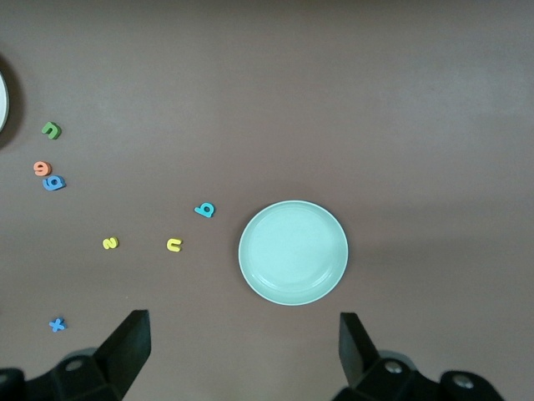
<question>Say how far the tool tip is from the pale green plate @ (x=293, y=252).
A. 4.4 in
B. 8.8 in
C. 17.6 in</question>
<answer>C</answer>
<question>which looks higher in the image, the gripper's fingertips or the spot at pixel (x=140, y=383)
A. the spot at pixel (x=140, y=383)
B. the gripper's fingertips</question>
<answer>B</answer>
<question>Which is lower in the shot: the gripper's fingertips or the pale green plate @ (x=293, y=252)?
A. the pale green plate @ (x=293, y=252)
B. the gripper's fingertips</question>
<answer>B</answer>
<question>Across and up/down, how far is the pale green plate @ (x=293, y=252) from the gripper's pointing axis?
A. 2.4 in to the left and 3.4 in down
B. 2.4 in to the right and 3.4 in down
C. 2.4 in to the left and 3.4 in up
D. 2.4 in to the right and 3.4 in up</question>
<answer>B</answer>
